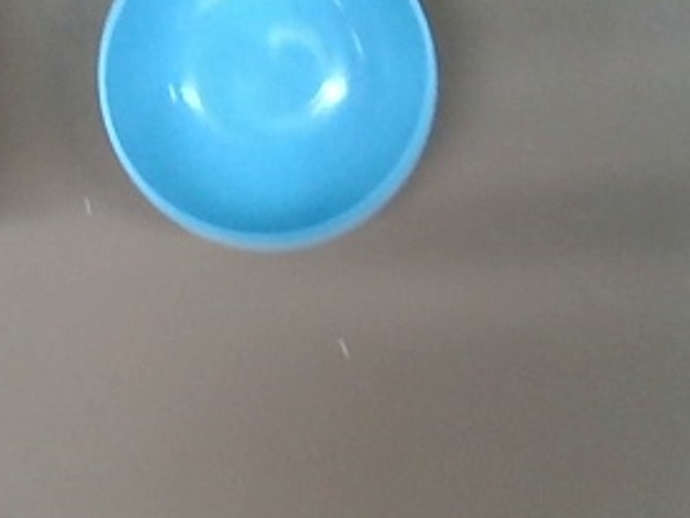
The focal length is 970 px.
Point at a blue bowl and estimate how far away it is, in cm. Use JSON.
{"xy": [268, 73], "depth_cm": 43.5}
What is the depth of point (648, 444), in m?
0.481
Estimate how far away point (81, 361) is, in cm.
47.7
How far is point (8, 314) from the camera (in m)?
0.472
